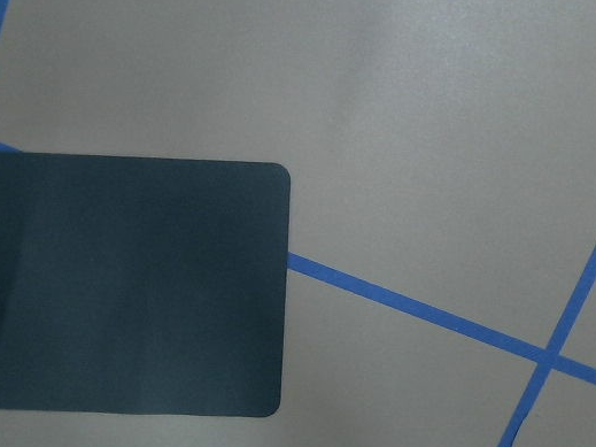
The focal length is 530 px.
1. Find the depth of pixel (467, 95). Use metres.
0.327 metres
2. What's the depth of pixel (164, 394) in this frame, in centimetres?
33.7 centimetres
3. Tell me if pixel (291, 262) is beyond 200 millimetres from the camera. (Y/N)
Y
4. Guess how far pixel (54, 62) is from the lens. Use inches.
12.2 inches
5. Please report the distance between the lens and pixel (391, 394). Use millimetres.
347 millimetres
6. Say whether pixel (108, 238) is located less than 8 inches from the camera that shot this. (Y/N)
N
